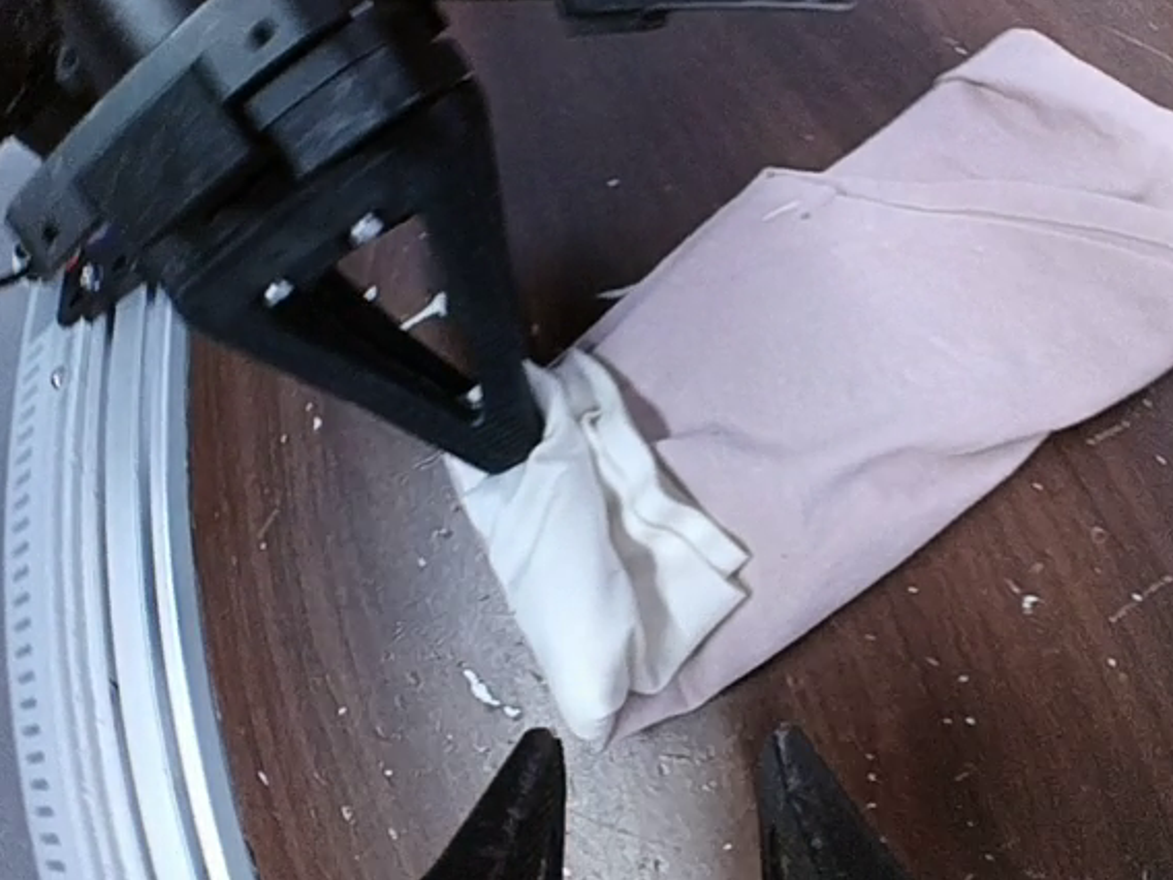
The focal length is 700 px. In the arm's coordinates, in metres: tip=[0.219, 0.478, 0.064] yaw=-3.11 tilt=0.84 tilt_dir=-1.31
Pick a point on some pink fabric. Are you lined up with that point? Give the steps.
Pink fabric: pixel (880, 327)
Where the gripper would land if it went straight down: (717, 730)
Offset right in the image ~ 0.043 m
Offset up in the image ~ 0.086 m
Image right, in the arm's axes = (cos(yaw), sin(yaw)) = (cos(-3.11), sin(-3.11)) = (-1.000, -0.032)
Image up, in the arm's axes = (-sin(yaw), cos(yaw)) = (0.032, -1.000)
Move = offset right * image right + offset up * image up = 0.043 * (-1.000, -0.032) + 0.086 * (0.032, -1.000) = (-0.040, -0.087) m
Target = tip + move = (0.219, 0.478) + (-0.040, -0.087) = (0.179, 0.391) m
Length of the move = sqrt((-0.040)**2 + (-0.087)**2) = 0.096 m
Lined up (within 0.02 m)? 0.096 >= 0.02, so no
